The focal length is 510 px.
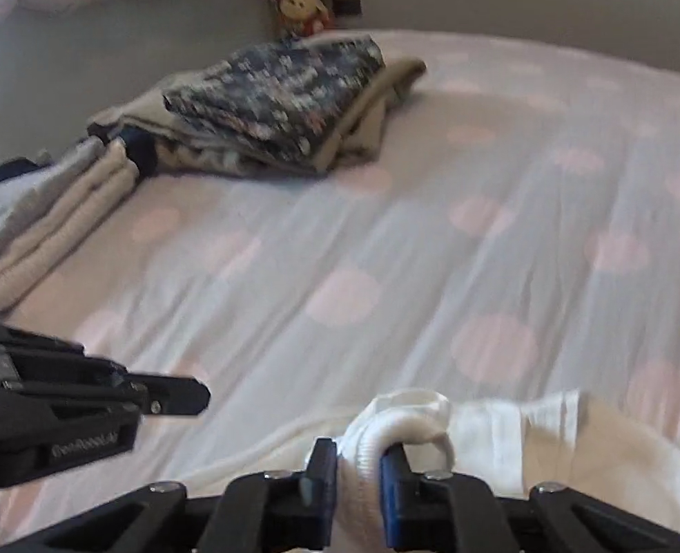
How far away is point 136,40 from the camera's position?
1.583 m

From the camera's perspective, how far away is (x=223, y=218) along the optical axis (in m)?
0.613

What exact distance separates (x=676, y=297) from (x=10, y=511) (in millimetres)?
635

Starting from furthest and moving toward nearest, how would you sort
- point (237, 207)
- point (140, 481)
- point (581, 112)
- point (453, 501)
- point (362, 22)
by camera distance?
point (362, 22), point (581, 112), point (237, 207), point (140, 481), point (453, 501)

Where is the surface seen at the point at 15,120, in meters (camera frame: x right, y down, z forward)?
(-1.000, -0.504, 1.323)

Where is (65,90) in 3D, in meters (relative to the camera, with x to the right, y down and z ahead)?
(-0.888, -0.621, 1.441)

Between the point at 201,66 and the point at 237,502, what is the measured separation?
2.050 m

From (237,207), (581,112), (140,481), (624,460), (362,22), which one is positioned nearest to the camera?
(624,460)

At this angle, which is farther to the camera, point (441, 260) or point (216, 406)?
point (441, 260)

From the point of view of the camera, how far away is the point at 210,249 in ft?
1.869

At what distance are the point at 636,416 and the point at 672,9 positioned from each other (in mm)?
1605

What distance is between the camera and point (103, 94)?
1567 mm

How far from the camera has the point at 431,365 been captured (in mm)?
402

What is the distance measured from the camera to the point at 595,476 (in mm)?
285

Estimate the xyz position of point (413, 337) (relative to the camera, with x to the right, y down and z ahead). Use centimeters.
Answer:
(6.2, 5.1, 42.8)

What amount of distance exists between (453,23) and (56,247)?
67.23 inches

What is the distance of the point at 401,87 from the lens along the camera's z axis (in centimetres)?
75.1

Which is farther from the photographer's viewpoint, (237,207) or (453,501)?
(237,207)

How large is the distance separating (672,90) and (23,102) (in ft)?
5.554

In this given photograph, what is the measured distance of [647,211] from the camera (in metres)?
0.509

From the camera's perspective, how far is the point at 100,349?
18.96 inches

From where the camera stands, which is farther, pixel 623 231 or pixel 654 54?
pixel 654 54

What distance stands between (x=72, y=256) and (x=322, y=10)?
1.740 meters
